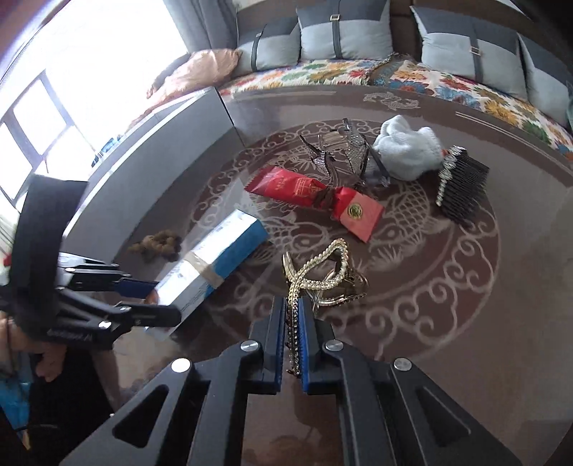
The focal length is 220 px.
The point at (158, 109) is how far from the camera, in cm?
44.4 centimeters.
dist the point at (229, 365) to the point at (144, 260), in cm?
25.6 centimeters.
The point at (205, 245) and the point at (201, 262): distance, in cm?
1.8 centimeters.
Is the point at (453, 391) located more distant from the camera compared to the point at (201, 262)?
No.
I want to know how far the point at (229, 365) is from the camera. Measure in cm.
6.4 centimeters.
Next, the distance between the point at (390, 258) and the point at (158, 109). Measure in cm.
65.6 centimeters.
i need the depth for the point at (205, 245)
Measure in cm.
18.5 centimeters.
